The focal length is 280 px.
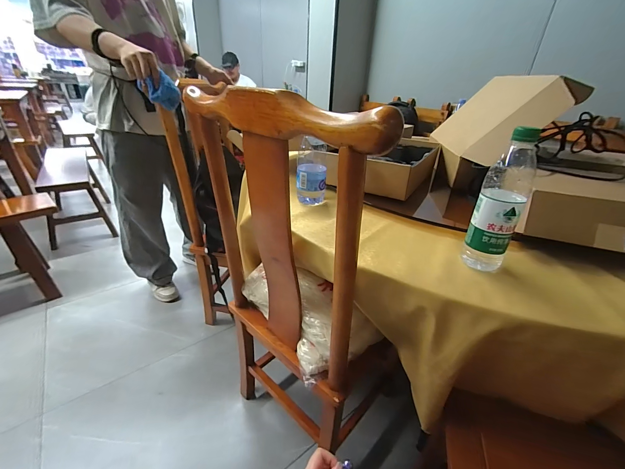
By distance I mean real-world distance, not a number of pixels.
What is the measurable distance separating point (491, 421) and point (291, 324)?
17.60 inches

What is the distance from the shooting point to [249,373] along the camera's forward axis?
3.146 feet

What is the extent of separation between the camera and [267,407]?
99.9cm

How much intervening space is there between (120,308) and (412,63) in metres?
2.445

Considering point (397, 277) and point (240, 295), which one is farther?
point (240, 295)

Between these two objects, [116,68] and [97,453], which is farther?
[116,68]

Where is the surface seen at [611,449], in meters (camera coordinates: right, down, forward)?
(0.528, 0.381, 0.502)

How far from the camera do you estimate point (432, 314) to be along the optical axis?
17.33 inches

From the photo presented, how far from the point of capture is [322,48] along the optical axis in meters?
2.100

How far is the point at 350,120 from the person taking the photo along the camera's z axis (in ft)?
1.055

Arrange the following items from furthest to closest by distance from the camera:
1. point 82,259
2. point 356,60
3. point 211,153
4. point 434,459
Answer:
point 356,60, point 82,259, point 434,459, point 211,153

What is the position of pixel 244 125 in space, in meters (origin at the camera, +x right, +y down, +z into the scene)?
(-0.111, -0.177, 0.463)

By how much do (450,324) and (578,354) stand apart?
0.195 metres

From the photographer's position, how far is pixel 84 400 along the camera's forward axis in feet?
3.211

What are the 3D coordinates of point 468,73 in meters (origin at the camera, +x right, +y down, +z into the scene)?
(1.018, -1.057, 1.860)

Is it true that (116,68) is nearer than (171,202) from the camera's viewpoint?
Yes

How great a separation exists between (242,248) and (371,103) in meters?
2.024

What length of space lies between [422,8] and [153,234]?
222.6 centimetres

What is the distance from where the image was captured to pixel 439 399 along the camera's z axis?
21.24 inches

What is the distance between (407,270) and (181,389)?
960mm

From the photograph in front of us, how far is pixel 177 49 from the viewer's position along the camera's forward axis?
112.5cm

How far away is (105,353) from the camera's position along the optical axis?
1140 millimetres

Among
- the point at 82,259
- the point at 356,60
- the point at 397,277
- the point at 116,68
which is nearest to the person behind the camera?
the point at 397,277
